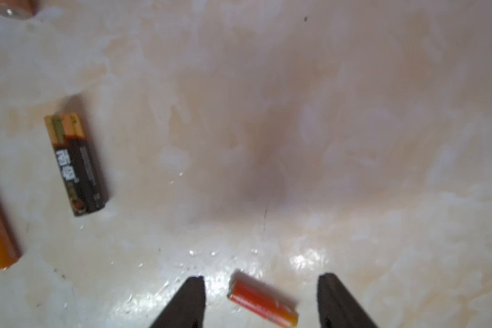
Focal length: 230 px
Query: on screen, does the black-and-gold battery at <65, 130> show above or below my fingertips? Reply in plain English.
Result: In the photo, the black-and-gold battery at <65, 130> is above the fingertips.
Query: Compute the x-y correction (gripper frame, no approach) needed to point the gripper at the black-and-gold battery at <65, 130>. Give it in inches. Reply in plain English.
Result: The sideways and vertical offset from the gripper's axis to the black-and-gold battery at <65, 130> is 3.9 inches to the left and 1.9 inches up.
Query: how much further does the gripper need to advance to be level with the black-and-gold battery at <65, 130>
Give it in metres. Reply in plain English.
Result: The black-and-gold battery at <65, 130> lies ahead of the gripper tips, along the gripper axis, by 0.049 metres.
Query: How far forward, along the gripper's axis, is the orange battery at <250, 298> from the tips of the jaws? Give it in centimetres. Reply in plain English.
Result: The along-axis distance from the fingertips to the orange battery at <250, 298> works out to 2.7 centimetres.
